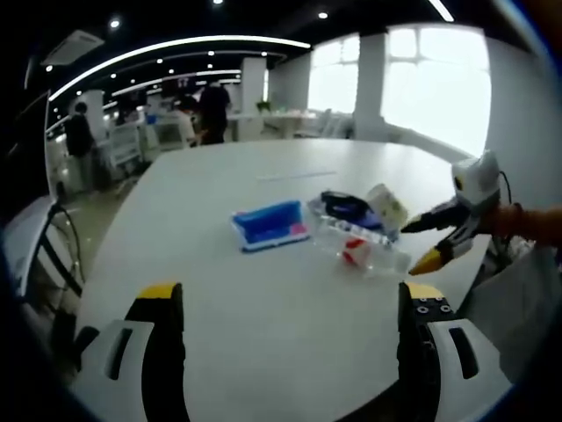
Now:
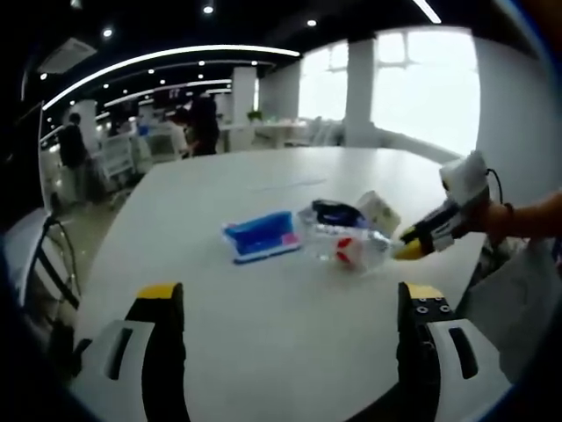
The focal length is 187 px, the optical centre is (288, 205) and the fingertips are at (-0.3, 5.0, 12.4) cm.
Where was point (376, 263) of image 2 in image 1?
[383, 257]
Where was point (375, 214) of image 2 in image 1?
[384, 208]
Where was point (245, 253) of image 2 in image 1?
[253, 242]
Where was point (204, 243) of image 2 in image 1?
[211, 232]
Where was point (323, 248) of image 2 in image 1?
[332, 239]
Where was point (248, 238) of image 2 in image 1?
[257, 227]
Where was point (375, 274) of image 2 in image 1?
[382, 269]
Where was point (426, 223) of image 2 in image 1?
[432, 216]
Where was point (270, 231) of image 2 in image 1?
[279, 220]
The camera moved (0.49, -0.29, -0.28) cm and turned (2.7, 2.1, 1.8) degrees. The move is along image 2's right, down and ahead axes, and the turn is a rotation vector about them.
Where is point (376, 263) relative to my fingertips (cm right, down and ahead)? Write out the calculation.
In image 1: (383, 257)
Lens distortion: too large to triangulate
Depth by eye ≈ 28.0 cm
Right of the camera ≈ 14.8 cm
Down from the camera ≈ 9.7 cm
From the fingertips = (right, down, depth) - fingertips = (14.8, 9.7, 28.0) - (-0.3, 5.0, 12.4) = (15.1, 4.7, 15.6) cm
Between the fingers? no
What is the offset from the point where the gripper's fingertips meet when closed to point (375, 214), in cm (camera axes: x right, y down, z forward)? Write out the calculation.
In image 1: (384, 208)
Lens distortion: small
Corrected for the turn = (384, 208) rotated by (-2.7, -2.1, -1.8) degrees = (376, 214)
Shift in x = 376 - 375 = 1 px, too small to triangulate
Depth by eye ≈ 32.9 cm
Right of the camera ≈ 16.6 cm
Down from the camera ≈ 1.7 cm
From the fingertips = (right, down, depth) - fingertips = (16.6, 1.7, 32.9) - (-0.3, 5.0, 12.4) = (16.9, -3.3, 20.5) cm
Between the fingers? no
